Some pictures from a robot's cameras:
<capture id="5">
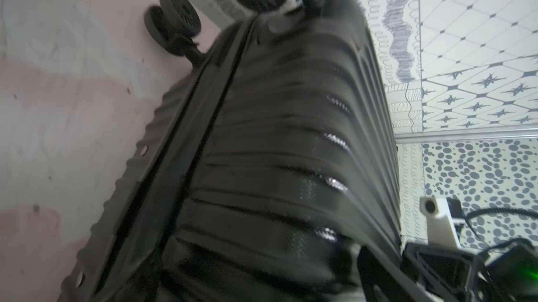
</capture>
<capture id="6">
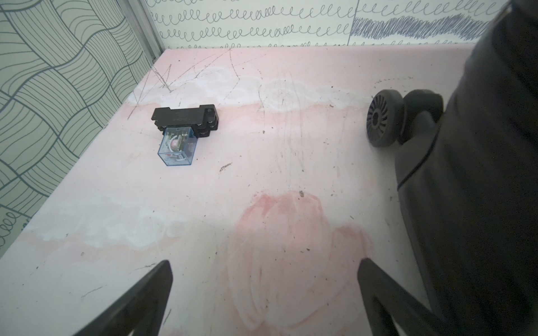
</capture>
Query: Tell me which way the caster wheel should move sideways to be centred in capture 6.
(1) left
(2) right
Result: 1
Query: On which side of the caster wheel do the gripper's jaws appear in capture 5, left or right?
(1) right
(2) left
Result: 1
